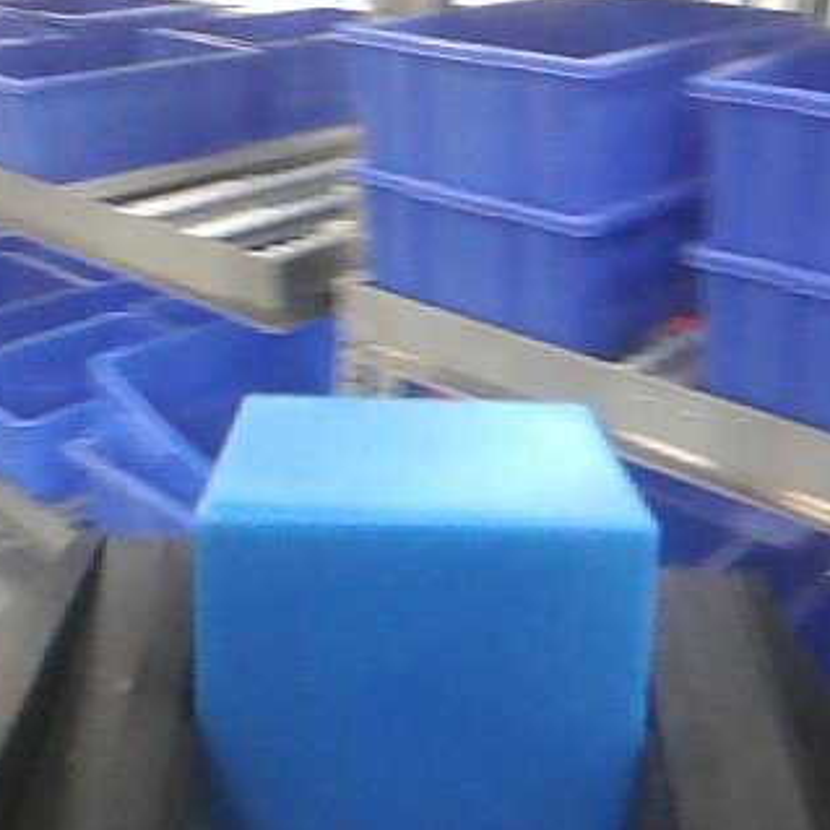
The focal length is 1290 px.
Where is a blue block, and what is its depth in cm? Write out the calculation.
Location: (428, 573)
Edges: (198, 658), (648, 669)
Apparent size = √((648 - 198)² + (669 - 658)²) = 450 px
True size ≈ 3.4 cm
Distance from the camera = focal length × true size / apparent size = 1290 × 3.4 / 450 = 9.7 cm
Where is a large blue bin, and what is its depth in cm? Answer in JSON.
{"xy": [102, 100], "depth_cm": 199.8}
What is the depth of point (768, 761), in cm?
9.2
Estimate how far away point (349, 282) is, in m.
1.545
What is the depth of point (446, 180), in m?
1.396
